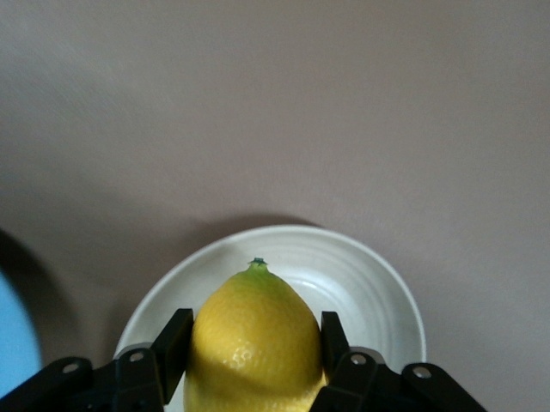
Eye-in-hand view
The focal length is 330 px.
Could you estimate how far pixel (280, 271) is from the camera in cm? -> Around 20.8 cm.
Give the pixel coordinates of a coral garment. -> I can't tell, because I don't see any coral garment.
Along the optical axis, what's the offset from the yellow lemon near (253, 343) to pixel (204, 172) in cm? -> 7.6 cm more distance.
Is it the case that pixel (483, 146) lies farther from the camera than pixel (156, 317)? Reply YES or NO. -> YES
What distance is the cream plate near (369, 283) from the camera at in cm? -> About 21.5 cm from the camera.
